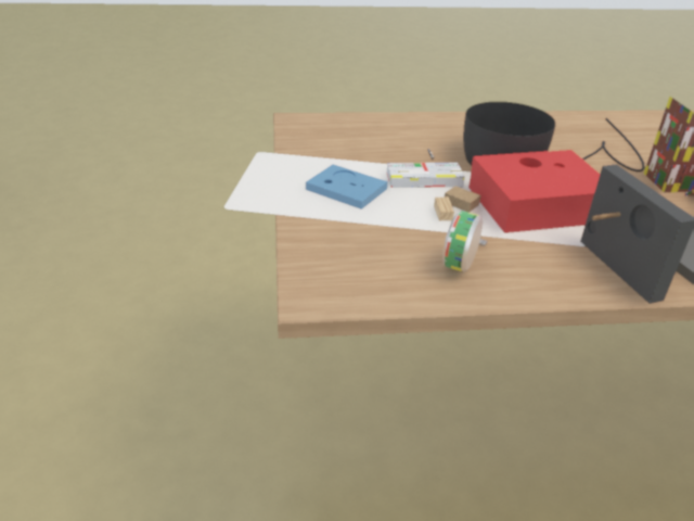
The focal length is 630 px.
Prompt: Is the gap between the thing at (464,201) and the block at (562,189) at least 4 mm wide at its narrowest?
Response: Yes

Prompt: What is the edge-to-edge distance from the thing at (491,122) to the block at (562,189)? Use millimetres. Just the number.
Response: 11

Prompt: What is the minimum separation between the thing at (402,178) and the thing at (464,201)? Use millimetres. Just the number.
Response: 30

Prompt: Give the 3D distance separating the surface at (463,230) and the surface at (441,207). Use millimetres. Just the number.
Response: 170

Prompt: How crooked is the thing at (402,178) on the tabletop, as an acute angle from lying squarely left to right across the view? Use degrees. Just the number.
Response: 5

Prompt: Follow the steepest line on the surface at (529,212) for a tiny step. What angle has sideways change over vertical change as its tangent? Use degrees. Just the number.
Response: 0

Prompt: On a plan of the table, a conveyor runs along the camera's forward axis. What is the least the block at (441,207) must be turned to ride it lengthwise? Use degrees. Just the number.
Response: 6

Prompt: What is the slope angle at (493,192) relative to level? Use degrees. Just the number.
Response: 90

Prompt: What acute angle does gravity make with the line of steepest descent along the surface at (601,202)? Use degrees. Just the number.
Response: 0

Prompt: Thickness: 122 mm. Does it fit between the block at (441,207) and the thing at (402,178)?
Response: No

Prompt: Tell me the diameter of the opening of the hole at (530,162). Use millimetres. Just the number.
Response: 40

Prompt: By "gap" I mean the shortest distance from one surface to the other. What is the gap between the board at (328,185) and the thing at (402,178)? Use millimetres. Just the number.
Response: 8

